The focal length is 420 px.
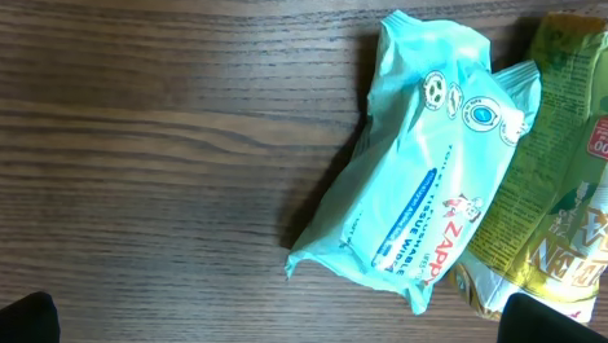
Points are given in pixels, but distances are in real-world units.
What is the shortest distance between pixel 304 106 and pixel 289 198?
0.044 metres

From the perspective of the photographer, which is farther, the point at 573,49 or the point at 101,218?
the point at 101,218

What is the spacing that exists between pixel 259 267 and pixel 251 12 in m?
0.119

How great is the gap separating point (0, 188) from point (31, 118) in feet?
0.119

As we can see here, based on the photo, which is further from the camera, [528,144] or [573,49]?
[528,144]

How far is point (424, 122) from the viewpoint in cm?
16.3

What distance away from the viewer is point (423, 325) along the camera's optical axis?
0.776ft

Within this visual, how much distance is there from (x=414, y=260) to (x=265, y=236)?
2.72 inches

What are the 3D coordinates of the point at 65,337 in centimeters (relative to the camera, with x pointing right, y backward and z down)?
(-12.1, -20.3, 8.4)

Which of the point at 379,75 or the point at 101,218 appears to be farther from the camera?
the point at 101,218

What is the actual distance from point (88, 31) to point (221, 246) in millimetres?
112

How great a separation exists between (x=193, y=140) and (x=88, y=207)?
5.8 centimetres

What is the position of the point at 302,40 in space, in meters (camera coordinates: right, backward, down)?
(-0.001, -0.180, -0.056)

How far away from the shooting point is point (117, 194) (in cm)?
18.6

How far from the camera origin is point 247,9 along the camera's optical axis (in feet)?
0.565

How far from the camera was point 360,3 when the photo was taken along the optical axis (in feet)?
0.588

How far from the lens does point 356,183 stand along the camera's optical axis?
17.6cm

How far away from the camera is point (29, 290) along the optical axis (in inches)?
7.56

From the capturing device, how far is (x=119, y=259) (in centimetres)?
19.5

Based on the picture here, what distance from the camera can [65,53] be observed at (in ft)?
0.540

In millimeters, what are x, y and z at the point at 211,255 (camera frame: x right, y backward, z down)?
(-45, -203, 41)
